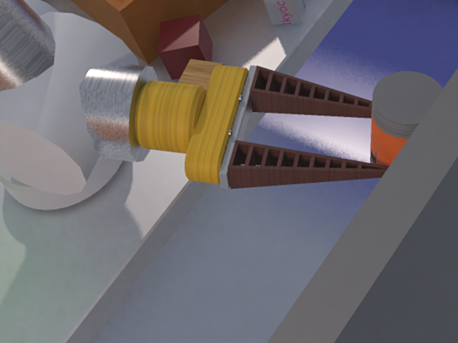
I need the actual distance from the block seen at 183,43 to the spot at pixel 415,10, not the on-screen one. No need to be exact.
Best guess: 1.01 m.
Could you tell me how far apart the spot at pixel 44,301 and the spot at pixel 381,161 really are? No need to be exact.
About 0.32 m, straight-line.
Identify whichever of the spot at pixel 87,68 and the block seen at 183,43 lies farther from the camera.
That would be the block seen at 183,43.
